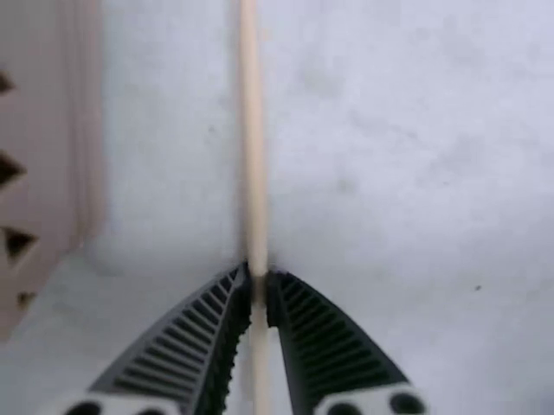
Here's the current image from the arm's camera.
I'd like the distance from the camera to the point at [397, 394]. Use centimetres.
7.6 centimetres
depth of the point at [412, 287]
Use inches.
5.2 inches
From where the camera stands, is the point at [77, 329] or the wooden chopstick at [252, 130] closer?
the wooden chopstick at [252, 130]
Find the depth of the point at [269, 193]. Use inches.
4.4 inches
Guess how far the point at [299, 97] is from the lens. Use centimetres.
9.7 centimetres
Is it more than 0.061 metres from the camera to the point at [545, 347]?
yep
